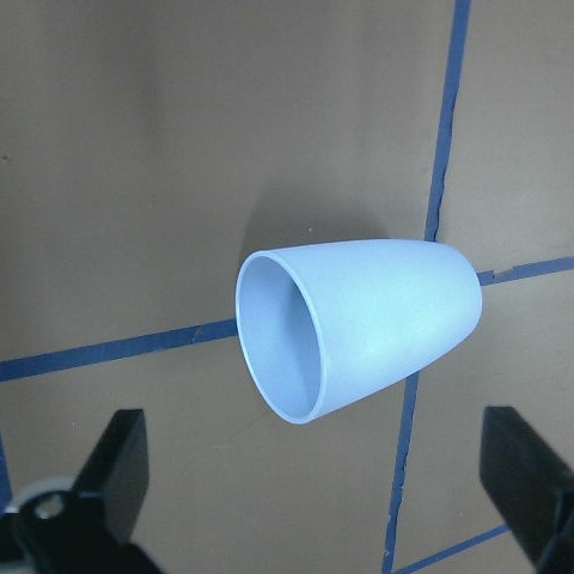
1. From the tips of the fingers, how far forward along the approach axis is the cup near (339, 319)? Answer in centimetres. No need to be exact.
7 cm
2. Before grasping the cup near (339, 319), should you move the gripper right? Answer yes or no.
Yes
